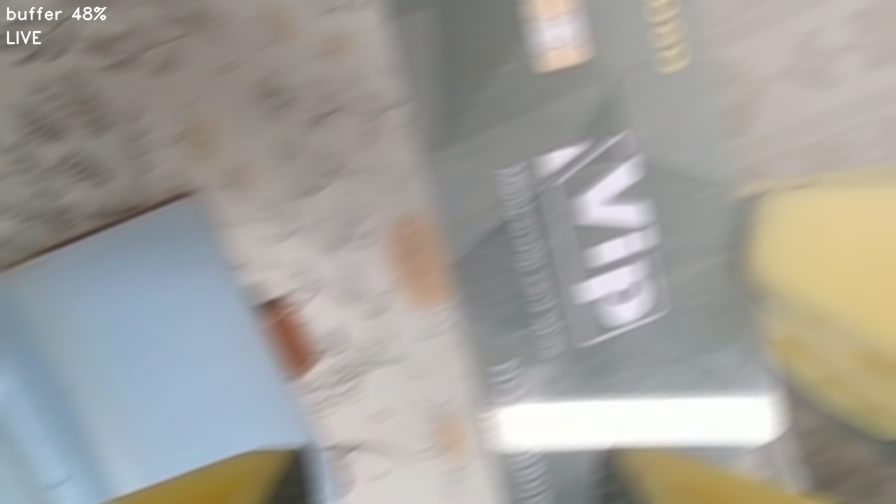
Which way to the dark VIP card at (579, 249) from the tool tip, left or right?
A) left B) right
B
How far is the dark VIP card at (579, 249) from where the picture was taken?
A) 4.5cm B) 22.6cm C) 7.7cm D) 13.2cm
D
